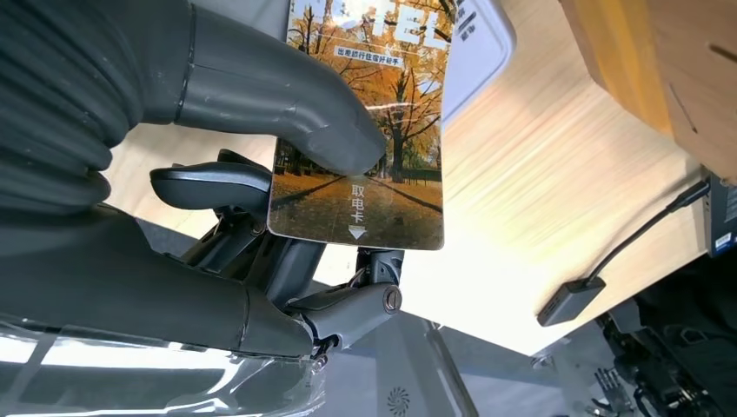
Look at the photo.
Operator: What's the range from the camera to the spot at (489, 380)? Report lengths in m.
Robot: About 3.395 meters.
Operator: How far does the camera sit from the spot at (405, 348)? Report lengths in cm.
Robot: About 141.8 centimeters.
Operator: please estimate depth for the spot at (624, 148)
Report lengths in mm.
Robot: About 273 millimeters.
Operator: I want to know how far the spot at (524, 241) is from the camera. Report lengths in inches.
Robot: About 12.7 inches.
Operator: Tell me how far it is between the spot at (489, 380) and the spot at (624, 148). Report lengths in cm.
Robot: About 361.3 centimeters.
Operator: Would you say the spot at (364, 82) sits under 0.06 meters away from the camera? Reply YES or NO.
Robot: NO.
